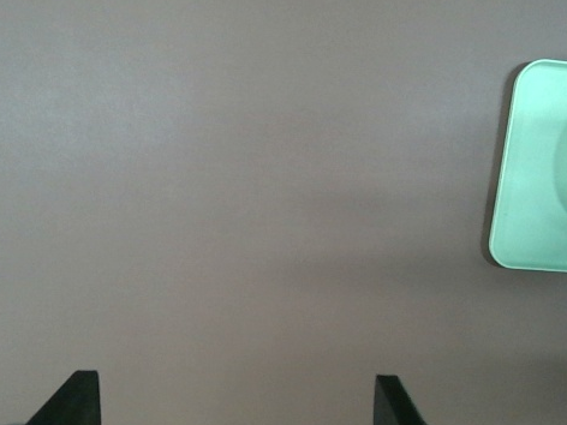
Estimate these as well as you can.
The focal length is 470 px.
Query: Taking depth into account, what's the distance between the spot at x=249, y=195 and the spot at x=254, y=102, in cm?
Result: 11.2
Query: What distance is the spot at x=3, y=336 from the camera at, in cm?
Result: 56.9
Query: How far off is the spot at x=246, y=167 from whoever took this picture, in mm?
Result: 575
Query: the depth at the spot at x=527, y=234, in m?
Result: 0.623
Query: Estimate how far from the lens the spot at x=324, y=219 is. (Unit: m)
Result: 0.593
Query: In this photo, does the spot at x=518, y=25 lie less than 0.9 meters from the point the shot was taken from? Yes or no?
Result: Yes
